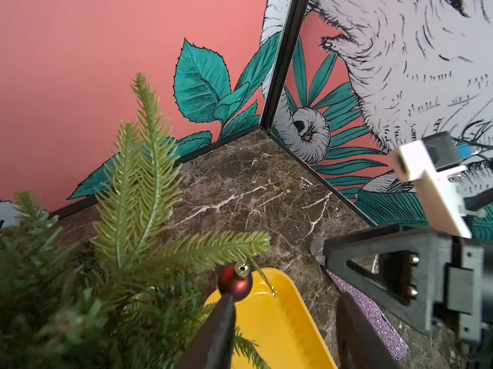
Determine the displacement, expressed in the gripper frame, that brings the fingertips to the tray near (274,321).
0.018 m to the left / 0.348 m down / 0.217 m forward.

